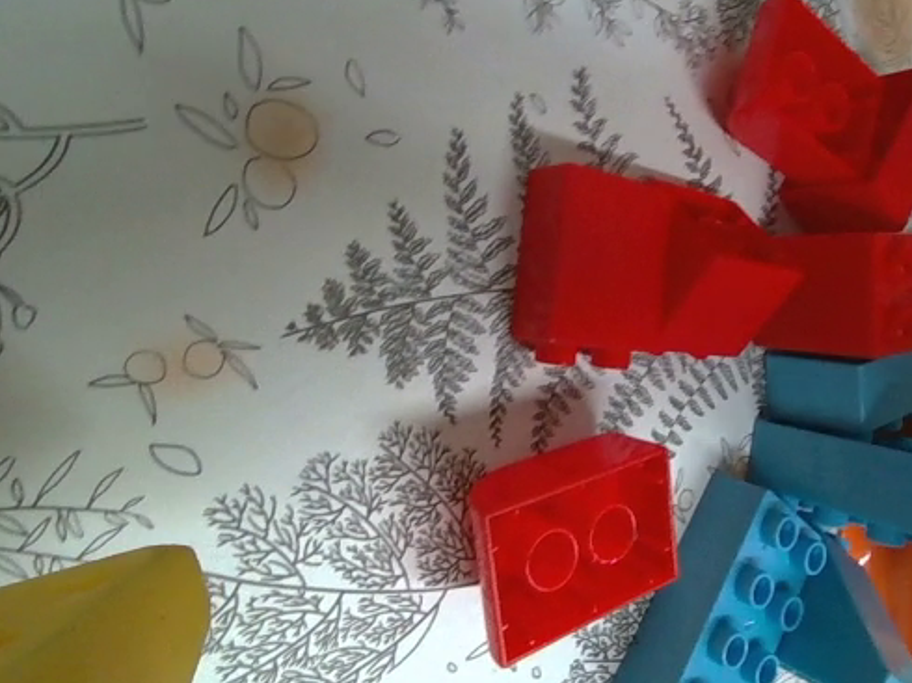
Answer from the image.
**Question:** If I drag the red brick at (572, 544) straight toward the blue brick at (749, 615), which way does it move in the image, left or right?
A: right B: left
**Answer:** A

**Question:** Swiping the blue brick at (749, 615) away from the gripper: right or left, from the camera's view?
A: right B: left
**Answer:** A

